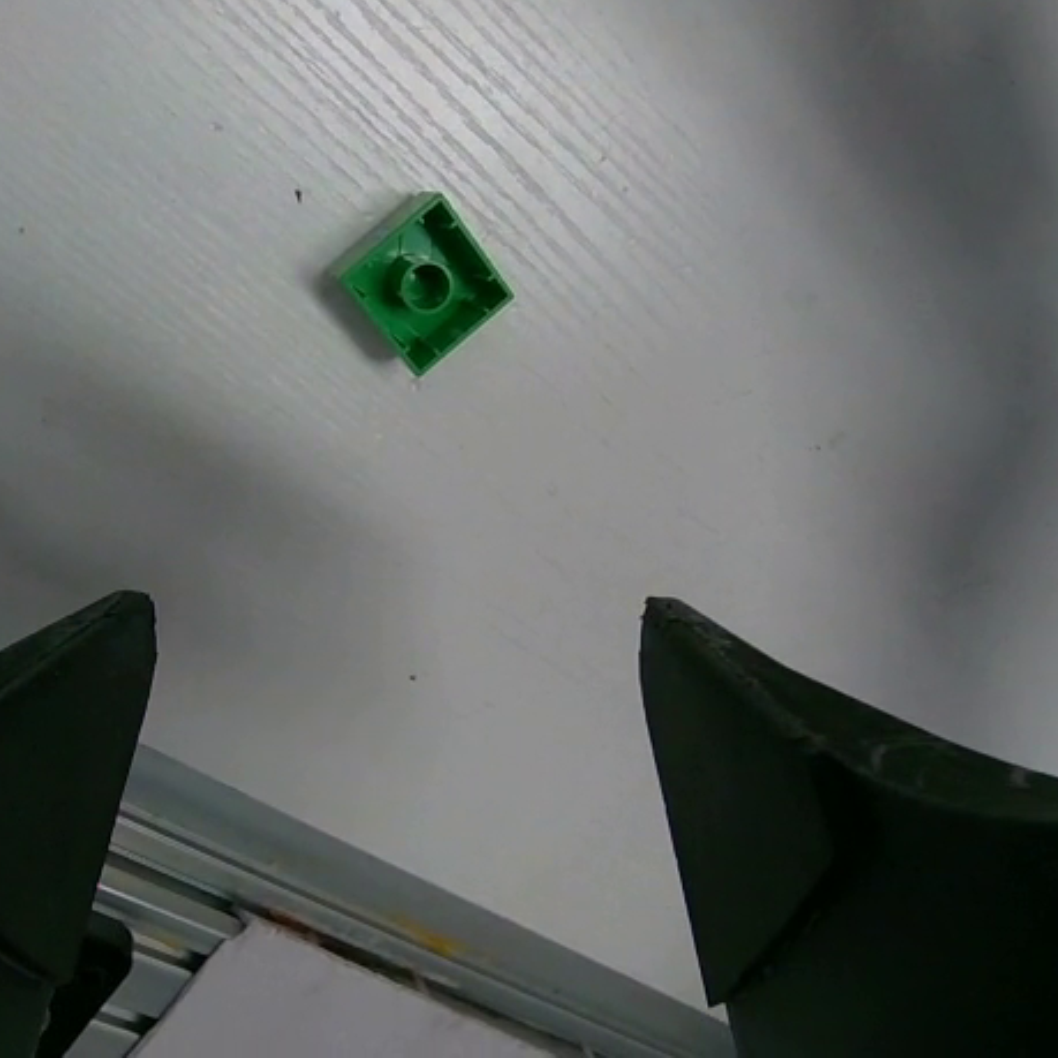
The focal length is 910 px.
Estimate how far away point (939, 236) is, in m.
0.276
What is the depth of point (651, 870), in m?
0.338
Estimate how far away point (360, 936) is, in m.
0.323
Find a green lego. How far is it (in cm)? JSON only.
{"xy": [420, 275], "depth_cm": 22.5}
